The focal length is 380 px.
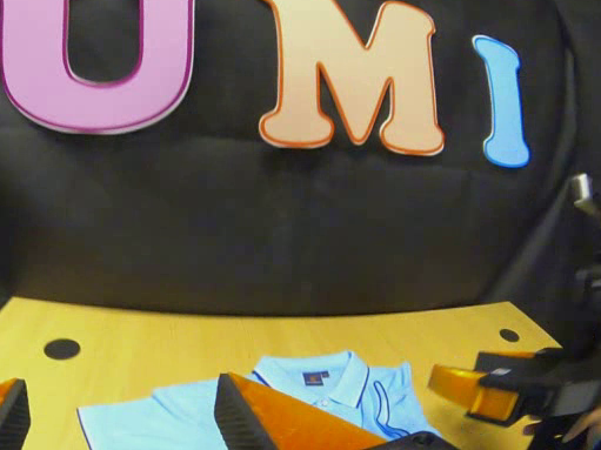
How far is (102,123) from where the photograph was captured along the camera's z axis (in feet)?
1.351

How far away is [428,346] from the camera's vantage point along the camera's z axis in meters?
0.601

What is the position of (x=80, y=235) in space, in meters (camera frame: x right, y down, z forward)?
(-0.307, 0.018, 0.463)

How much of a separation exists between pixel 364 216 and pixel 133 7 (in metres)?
0.470

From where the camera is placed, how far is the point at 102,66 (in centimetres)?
38.6

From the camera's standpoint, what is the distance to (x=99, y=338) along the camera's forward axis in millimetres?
454

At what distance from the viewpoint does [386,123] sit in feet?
1.799

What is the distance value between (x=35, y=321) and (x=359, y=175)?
551mm

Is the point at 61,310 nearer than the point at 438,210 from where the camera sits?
Yes

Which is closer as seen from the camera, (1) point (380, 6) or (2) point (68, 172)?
(2) point (68, 172)

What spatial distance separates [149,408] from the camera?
1.174 feet

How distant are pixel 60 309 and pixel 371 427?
49.7 centimetres

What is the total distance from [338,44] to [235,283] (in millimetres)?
438

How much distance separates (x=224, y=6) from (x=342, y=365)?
570mm

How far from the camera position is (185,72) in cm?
42.5

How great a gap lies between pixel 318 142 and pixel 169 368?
0.401 m

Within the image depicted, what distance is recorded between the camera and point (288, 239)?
22.65 inches

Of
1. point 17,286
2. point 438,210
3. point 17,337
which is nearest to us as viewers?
point 17,337

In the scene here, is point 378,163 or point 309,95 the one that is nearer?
point 309,95

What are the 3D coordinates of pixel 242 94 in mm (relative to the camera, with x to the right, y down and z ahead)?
(-64, -193, 468)

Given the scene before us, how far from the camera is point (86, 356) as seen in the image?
1.343ft

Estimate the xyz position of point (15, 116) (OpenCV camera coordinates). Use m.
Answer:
(-0.350, -0.168, 0.361)

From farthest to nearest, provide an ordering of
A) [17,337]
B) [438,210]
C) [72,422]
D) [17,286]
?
[438,210] → [17,286] → [17,337] → [72,422]
